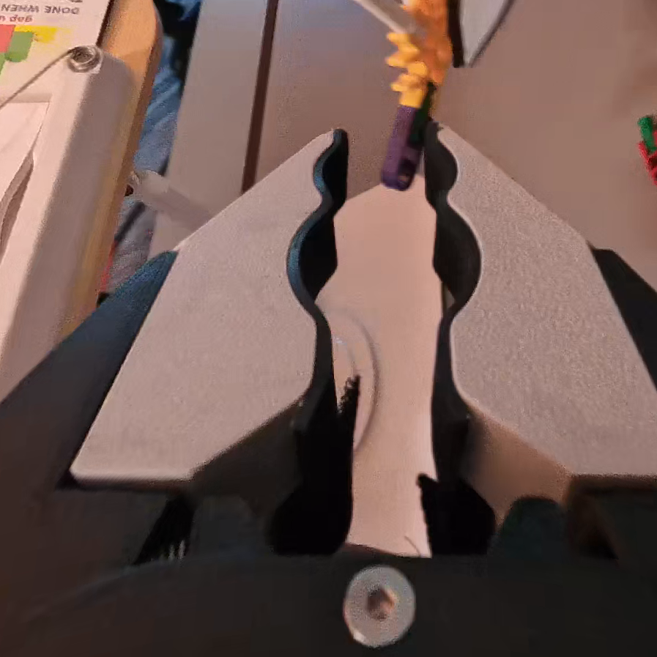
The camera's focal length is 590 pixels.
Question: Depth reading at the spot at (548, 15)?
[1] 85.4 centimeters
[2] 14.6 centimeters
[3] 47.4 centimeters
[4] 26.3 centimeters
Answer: 4

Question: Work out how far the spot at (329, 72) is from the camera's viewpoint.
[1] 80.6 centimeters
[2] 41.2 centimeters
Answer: 2

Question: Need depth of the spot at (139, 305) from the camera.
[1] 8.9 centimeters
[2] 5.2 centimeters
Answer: 1

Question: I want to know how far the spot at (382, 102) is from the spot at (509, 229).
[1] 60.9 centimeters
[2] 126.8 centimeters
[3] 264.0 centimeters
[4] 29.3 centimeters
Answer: 4

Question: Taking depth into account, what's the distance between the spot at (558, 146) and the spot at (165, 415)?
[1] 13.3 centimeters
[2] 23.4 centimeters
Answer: 2

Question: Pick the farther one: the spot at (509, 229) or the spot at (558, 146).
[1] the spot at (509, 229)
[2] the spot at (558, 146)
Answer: 2

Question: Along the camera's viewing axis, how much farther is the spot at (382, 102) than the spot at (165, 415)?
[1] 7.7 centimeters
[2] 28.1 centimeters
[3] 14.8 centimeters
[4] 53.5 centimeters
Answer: 2

